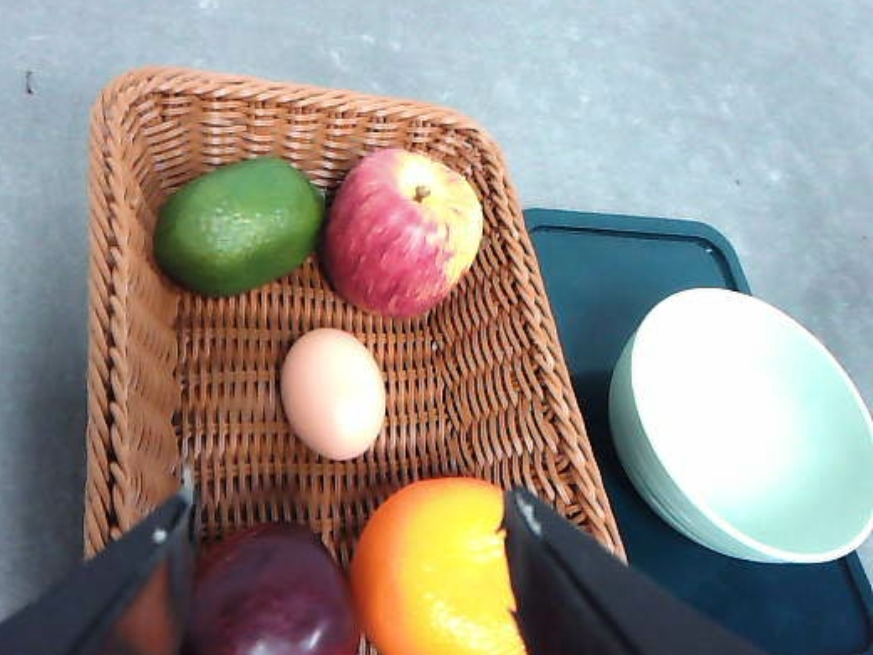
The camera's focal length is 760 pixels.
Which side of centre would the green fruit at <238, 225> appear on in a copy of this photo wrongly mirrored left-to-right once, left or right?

right

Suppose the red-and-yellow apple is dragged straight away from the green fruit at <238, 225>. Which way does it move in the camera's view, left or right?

right

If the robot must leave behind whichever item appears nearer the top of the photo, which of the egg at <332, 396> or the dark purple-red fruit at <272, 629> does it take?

the dark purple-red fruit

